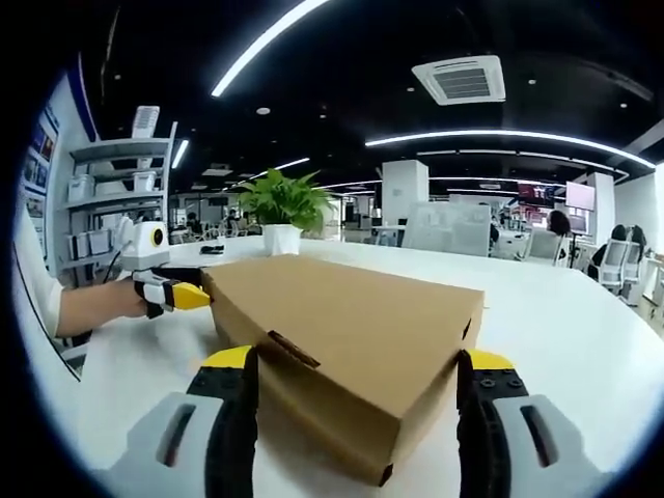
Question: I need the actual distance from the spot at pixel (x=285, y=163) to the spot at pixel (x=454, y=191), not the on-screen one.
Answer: Somewhere around 447.5 cm.

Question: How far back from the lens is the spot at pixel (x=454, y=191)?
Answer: It's 521.3 cm away.

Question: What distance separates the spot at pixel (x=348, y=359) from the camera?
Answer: Somewhere near 9.0 cm.

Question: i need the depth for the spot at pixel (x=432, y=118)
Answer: It's 288.6 cm away.

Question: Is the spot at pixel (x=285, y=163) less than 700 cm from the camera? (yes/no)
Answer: yes

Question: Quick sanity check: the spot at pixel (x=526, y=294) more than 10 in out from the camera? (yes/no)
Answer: yes

